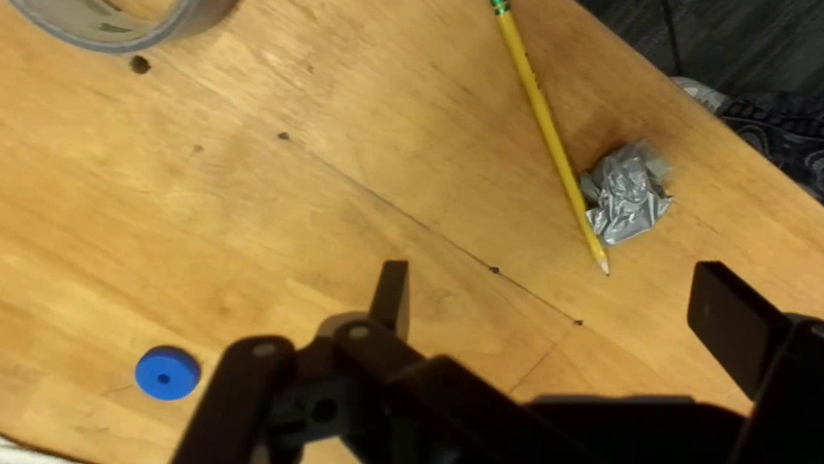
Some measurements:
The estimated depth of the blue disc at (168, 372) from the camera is 13.4 in.
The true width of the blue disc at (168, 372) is 1.5 in.
